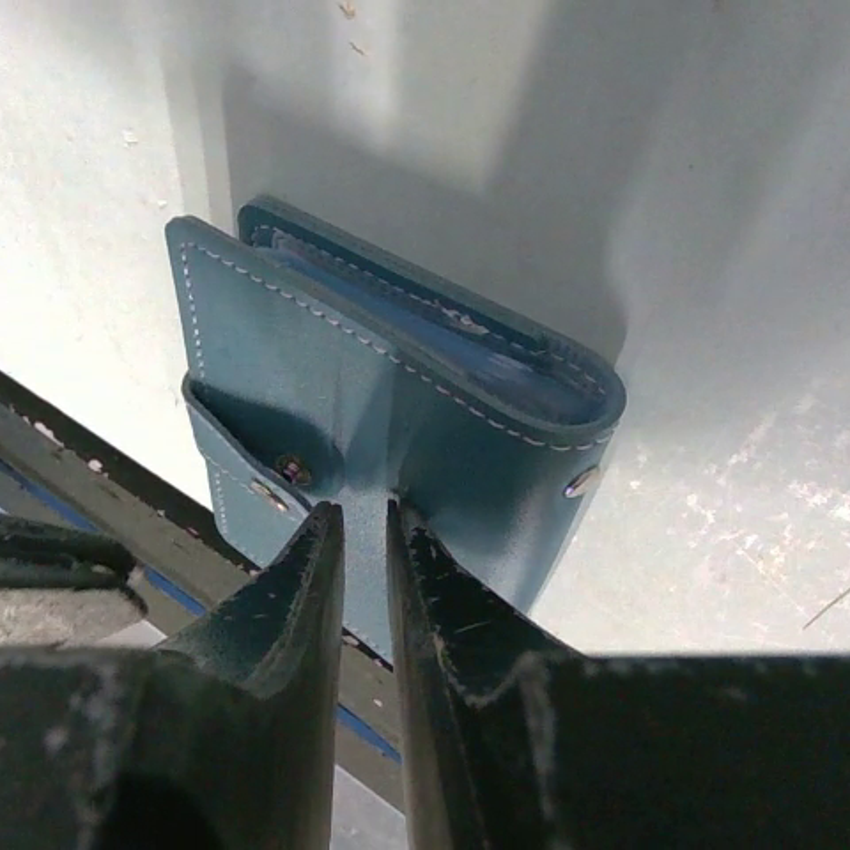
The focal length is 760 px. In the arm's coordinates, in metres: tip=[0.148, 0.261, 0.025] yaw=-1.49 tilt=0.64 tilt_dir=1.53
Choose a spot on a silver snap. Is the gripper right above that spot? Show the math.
Silver snap: pixel (578, 487)
Going straight down, the gripper lands at: (409, 467)
Offset right in the image ≈ 0.037 m
Offset up in the image ≈ 0.031 m, after correcting for the viewing angle (in raw pixels, the point is below the landing spot)
Image right, in the arm's axes = (cos(yaw), sin(yaw)) = (cos(-1.49), sin(-1.49)) = (0.081, -0.997)
Image up, in the arm's axes = (-sin(yaw), cos(yaw)) = (0.997, 0.081)
Move = offset right × image right + offset up × image up = 0.037 × (0.081, -0.997) + 0.031 × (0.997, 0.081) = (0.034, -0.034) m
New position = tip + move = (0.148, 0.261) + (0.034, -0.034) = (0.182, 0.227) m
Distance to move = √(0.034² + (-0.034)²) = 0.048 m
Lined up (within 0.02 m)? 0.048 ≥ 0.02, so no
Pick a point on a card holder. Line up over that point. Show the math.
Card holder: pixel (379, 390)
Going straight down, the gripper lands at: (409, 467)
Offset right in the image ≈ 0.003 m
Offset up in the image ≈ 0.036 m
Image right, in the arm's axes = (cos(yaw), sin(yaw)) = (cos(-1.49), sin(-1.49)) = (0.081, -0.997)
Image up, in the arm's axes = (-sin(yaw), cos(yaw)) = (0.997, 0.081)
Move = offset right × image right + offset up × image up = 0.003 × (0.081, -0.997) + 0.036 × (0.997, 0.081) = (0.036, 0.000) m
New position = tip + move = (0.148, 0.261) + (0.036, 0.000) = (0.184, 0.261) m
Distance to move = √(0.036² + 0.000²) = 0.036 m
Already lined up (within 0.02 m)? 0.036 ≥ 0.02, so no
